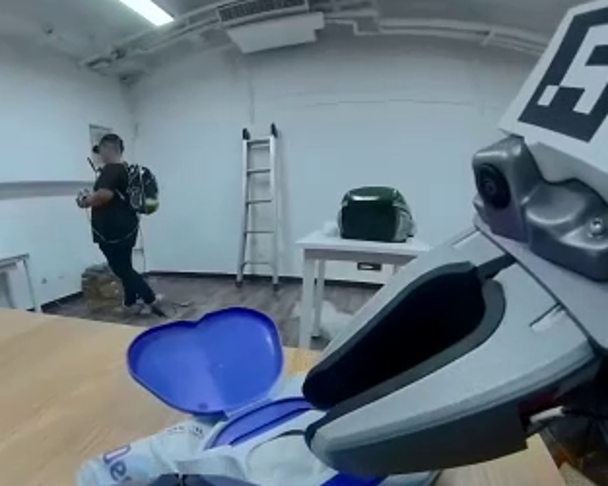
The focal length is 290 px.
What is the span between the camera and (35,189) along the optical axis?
226.3 centimetres

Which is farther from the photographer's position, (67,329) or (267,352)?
(67,329)

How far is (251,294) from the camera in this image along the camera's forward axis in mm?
3175

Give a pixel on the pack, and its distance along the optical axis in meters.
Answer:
(140, 459), 0.092 meters

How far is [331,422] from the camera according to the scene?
0.09 metres

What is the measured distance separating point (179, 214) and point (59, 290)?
6.272ft

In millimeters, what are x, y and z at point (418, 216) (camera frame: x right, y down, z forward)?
(1258, -311, 3510)

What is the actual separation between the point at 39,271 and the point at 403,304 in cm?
343.3

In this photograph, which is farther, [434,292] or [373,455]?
[434,292]

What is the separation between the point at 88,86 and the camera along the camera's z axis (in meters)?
3.02

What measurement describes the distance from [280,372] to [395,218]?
52.25 inches

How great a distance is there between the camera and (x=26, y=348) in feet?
0.73

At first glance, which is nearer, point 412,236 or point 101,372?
point 101,372

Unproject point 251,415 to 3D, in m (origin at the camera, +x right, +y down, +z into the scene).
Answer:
(-0.022, 0.089, 0.137)

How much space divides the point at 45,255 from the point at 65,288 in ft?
1.56

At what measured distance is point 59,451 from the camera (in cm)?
10.3

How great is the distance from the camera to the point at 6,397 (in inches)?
5.30

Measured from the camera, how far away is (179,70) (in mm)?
3731
